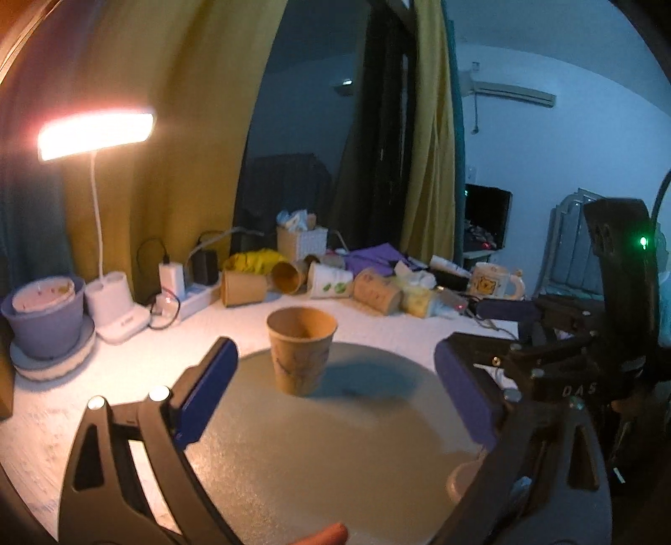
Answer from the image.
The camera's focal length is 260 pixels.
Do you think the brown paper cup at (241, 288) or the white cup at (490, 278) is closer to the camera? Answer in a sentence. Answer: Of the white cup at (490, 278) and the brown paper cup at (241, 288), the one nearer the lens is the brown paper cup.
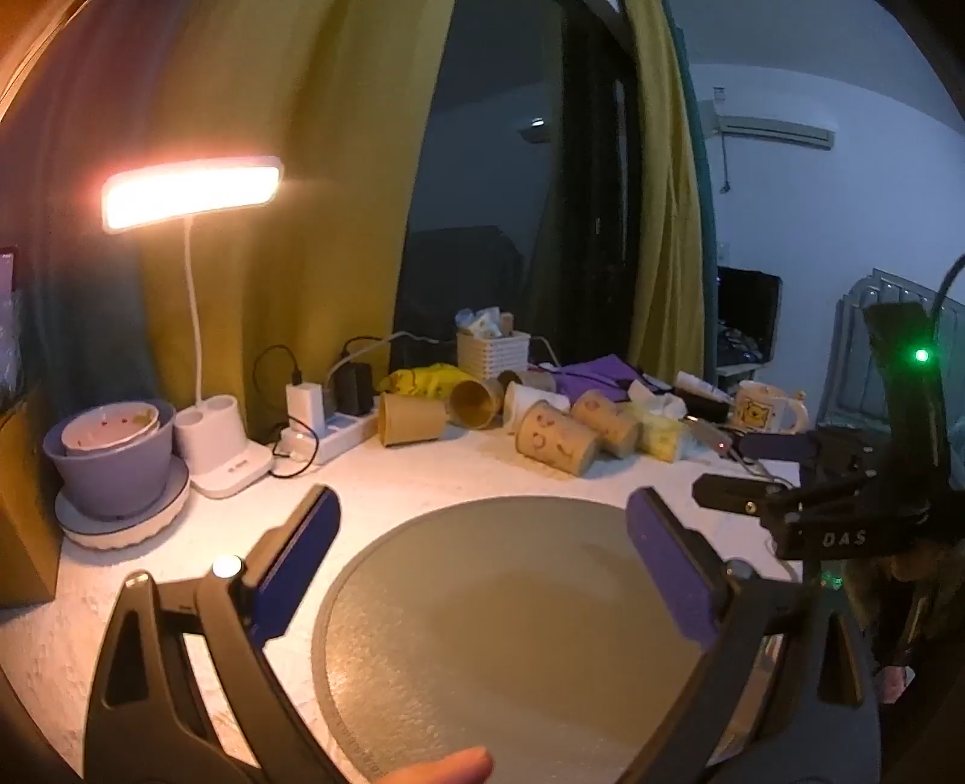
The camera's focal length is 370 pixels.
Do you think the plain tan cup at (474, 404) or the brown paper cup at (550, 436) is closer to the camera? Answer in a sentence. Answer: Of the brown paper cup at (550, 436) and the plain tan cup at (474, 404), the one nearer the lens is the brown paper cup.
